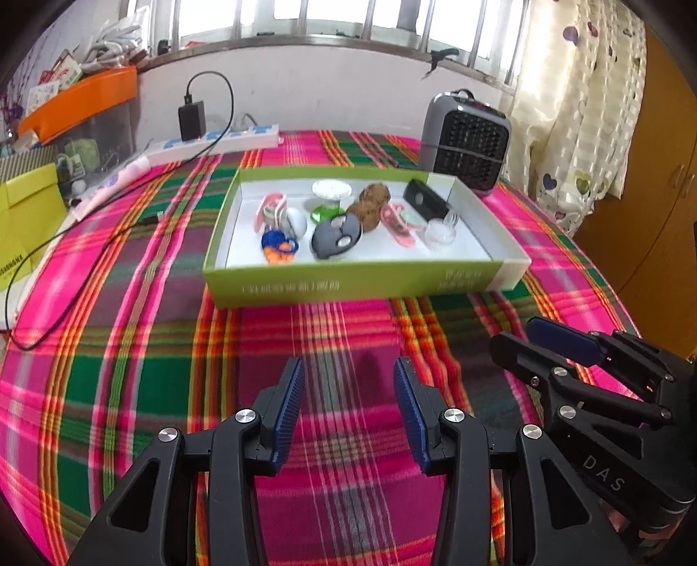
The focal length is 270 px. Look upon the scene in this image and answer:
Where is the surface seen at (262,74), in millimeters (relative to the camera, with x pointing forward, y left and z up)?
(396, 178, 463)

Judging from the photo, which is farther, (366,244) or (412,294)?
(366,244)

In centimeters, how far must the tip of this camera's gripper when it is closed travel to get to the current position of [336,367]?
1.8

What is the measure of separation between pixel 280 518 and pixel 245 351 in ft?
0.31

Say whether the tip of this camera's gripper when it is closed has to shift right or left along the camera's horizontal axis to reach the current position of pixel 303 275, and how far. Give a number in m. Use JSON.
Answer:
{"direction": "left", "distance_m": 0.025}

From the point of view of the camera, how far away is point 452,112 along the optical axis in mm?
237

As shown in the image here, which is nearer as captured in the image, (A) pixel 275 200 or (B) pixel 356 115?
(A) pixel 275 200

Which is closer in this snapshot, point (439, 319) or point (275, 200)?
point (439, 319)

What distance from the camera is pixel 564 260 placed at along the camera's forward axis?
0.869ft

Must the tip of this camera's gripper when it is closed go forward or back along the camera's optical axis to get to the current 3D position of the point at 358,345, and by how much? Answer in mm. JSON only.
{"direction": "forward", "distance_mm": 27}

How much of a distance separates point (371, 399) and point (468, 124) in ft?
1.01

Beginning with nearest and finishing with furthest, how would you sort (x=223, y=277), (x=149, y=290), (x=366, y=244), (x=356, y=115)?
(x=223, y=277)
(x=149, y=290)
(x=366, y=244)
(x=356, y=115)

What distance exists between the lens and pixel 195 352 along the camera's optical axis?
0.456 ft

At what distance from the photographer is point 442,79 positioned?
17.98 inches

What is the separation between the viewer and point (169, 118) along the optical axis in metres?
0.40

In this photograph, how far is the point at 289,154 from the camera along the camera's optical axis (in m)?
0.35

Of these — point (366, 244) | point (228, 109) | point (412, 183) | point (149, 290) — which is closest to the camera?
point (149, 290)

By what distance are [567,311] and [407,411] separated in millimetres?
225

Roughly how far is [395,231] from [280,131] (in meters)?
0.38

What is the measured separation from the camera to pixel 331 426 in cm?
12.4

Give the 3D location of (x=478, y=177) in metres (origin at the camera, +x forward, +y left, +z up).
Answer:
(0.290, -0.166, 0.151)

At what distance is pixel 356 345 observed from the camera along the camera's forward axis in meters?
0.16

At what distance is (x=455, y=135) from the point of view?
256mm

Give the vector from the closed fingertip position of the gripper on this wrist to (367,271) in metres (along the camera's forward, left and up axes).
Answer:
(0.026, -0.012, 0.049)

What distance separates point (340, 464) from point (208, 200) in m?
0.27

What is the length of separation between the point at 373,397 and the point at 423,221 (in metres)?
0.19

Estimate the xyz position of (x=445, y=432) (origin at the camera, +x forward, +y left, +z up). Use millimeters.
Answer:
(73, -31, -43)
